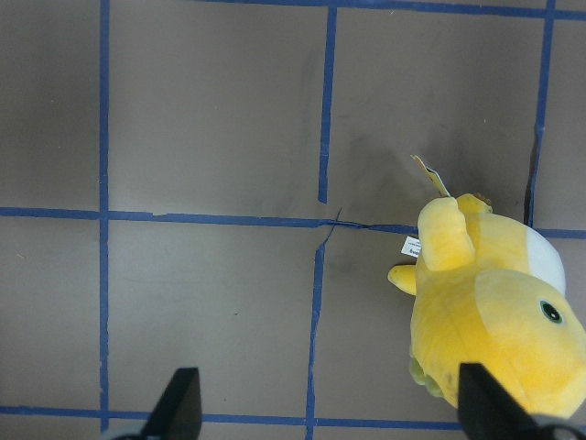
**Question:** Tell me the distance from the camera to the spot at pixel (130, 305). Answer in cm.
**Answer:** 48.3

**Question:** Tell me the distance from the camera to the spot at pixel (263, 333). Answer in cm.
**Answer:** 48.6

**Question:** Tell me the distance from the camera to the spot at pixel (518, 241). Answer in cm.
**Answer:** 35.0

